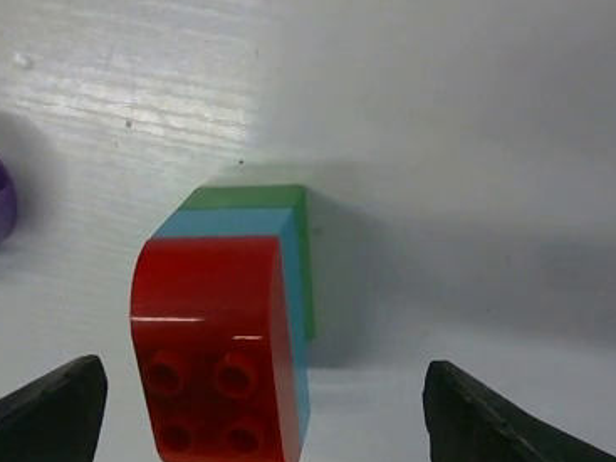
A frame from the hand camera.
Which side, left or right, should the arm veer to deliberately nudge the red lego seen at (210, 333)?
Left.

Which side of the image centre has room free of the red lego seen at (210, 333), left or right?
Right.

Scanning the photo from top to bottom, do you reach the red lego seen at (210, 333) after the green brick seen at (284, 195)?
Yes.

